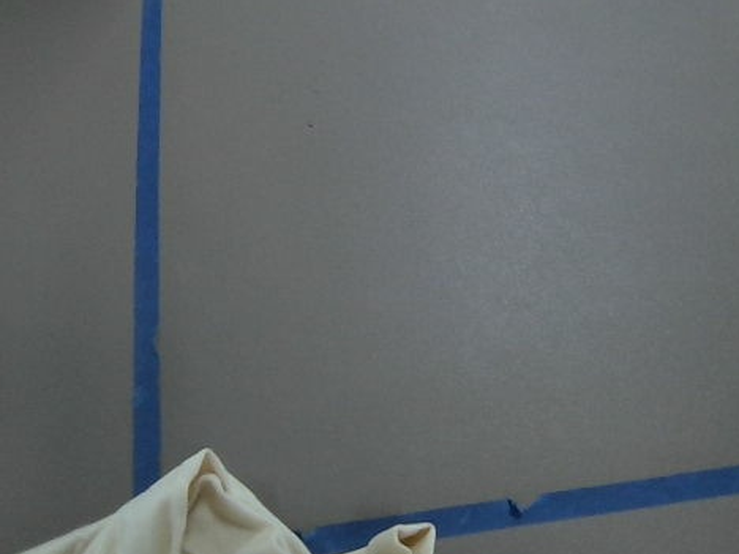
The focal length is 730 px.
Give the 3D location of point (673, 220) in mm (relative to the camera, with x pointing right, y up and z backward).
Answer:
(132, 25, -311)

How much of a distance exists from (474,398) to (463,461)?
25mm

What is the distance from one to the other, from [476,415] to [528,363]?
1.19 inches

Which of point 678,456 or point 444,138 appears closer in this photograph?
point 678,456

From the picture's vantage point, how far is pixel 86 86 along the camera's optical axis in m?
0.36

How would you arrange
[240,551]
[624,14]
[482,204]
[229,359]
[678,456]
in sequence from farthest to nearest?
[624,14] > [482,204] > [229,359] > [678,456] > [240,551]

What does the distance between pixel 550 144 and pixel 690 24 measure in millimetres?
113

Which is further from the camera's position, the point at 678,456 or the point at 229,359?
the point at 229,359

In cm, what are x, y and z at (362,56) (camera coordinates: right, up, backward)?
(-0.3, 11.0, -36.6)

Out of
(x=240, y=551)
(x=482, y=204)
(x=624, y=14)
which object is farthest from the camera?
(x=624, y=14)

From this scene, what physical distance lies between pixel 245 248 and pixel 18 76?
6.14 inches

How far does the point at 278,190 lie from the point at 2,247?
0.12 metres

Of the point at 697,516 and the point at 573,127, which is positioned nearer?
the point at 697,516

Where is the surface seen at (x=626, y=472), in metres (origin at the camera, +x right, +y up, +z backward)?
(0.092, -0.071, -0.257)

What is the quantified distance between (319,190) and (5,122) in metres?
0.15

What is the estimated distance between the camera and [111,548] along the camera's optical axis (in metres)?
0.24

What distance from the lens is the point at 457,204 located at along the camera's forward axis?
1.046ft

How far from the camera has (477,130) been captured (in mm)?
340

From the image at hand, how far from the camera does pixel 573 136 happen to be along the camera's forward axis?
336 millimetres

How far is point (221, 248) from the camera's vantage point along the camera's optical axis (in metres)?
0.31

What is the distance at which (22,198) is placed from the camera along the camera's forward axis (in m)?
0.33

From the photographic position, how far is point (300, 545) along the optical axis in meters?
0.24

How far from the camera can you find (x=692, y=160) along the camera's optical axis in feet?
1.07
